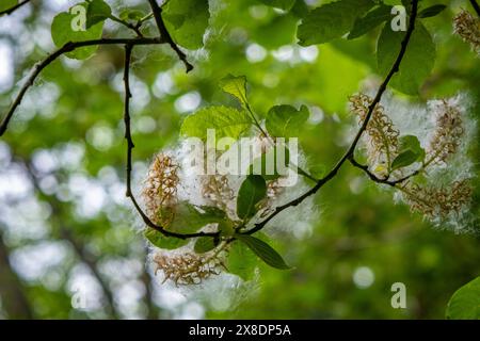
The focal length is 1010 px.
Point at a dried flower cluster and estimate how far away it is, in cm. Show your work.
Position in the image: (433, 157)
Opposite edges: (363, 94), (461, 208)
Size in the image = √((461 − 363)² + (208 − 94)²) = 150 px
Real size ≈ 8.9 cm
Depth = focal length × real size / size in the image = 1010 × 8.9 / 150 = 59.9 cm
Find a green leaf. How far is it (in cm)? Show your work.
Position in the image: (185, 224)
Opposite edges: (150, 241), (219, 209)
Size in the image = √((219 − 150)² + (241 − 209)²) = 76 px
Real size ≈ 4.1 cm
Depth = focal length × real size / size in the image = 1010 × 4.1 / 76 = 54.5 cm
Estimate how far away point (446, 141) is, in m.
0.605
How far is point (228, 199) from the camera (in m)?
0.573
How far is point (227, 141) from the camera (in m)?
0.589
